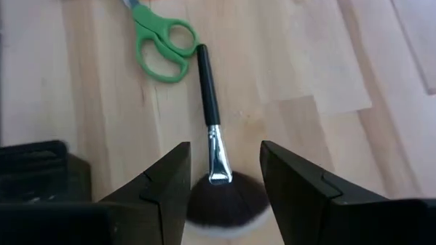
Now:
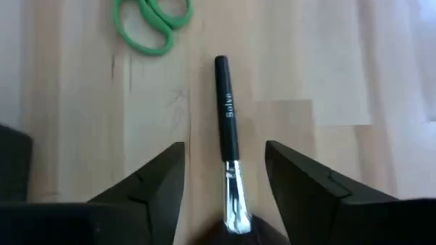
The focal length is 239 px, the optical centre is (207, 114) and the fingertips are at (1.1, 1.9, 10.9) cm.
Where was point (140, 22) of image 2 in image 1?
[158, 57]
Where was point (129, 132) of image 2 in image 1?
[163, 148]
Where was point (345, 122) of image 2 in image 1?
[348, 108]
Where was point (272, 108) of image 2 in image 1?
[278, 107]
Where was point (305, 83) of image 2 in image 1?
[304, 81]
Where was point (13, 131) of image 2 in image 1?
[77, 157]
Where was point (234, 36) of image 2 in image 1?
[236, 53]
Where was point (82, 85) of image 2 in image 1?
[121, 115]
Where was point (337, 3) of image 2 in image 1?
[321, 9]
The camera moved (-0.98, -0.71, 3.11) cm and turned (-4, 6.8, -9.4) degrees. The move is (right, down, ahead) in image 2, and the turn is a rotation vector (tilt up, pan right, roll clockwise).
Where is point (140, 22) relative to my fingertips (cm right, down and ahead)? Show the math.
In image 1: (158, 57)
Lens distortion: small
With the camera's turn undone = (158, 57) rotated by (4, -6.8, 9.4) degrees = (138, 27)
Shift in y = 27 − 22 = 5 px, too small to triangulate
Depth ≈ 16.9 cm
Right of the camera = (x − centre x) × depth ÷ focal length = (140 − 207) × 16.9 ÷ 239 = -4.7 cm
Down from the camera = (y − centre y) × depth ÷ focal length = (22 − 114) × 16.9 ÷ 239 = -6.5 cm
From the fingertips = (right, down, depth) − fingertips = (-4.7, -6.5, 16.9) − (1.1, 1.9, 10.9) = (-5.8, -8.4, 6.0) cm
Between the fingers? no
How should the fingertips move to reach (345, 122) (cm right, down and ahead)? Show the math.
In image 1: (348, 108)
Lens distortion: small
With the camera's turn undone = (348, 108) rotated by (4, -6.8, 9.4) degrees = (313, 112)
Shift in x = 313 − 345 = -32 px
Pixels from centre = 313 − 207 = 106 px
Depth = (focal length × move right − pixels from centre × move ahead) ÷ shift = (239 × (-0.98) − 106 × 3.11) ÷ (-32) = (-234.22 − 329.66) ÷ (-32) = -563.88 ÷ (-32) = 17.6 cm
Right of the camera = (x − centre x) × depth ÷ focal length = (345 − 207) × 17.6 ÷ 239 = 10.2 cm
Down from the camera = (y − centre y) × depth ÷ focal length = (122 − 114) × 17.6 ÷ 239 = 0.6 cm
From the fingertips = (right, down, depth) − fingertips = (10.2, 0.6, 17.6) − (1.1, 1.9, 10.9) = (9.1, -1.3, 6.7) cm
Between the fingers? no
